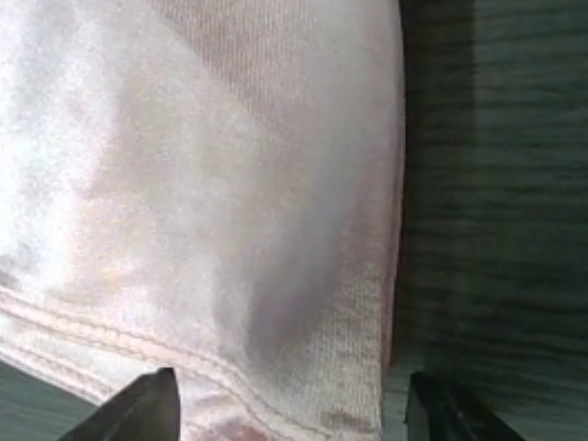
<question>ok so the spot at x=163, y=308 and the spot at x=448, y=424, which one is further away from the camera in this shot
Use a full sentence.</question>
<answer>When the spot at x=163, y=308 and the spot at x=448, y=424 are compared by camera distance, the farther is the spot at x=163, y=308.</answer>
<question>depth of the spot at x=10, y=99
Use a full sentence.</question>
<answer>From the viewpoint of this photo, the spot at x=10, y=99 is 6.7 inches away.</answer>
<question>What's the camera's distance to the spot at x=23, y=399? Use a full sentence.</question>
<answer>The distance between the lens and the spot at x=23, y=399 is 8.9 inches.</answer>
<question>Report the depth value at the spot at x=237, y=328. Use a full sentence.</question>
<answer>Seen from the camera, the spot at x=237, y=328 lies at a depth of 6.1 inches.</answer>
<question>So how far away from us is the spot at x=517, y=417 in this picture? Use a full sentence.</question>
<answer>Measured from the camera, the spot at x=517, y=417 is 5.6 inches away.</answer>
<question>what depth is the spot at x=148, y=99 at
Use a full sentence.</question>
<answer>The spot at x=148, y=99 is at a depth of 5.9 inches.</answer>
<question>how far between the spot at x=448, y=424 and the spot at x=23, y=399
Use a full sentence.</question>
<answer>distance from the spot at x=448, y=424 to the spot at x=23, y=399 is roughly 5.6 inches</answer>
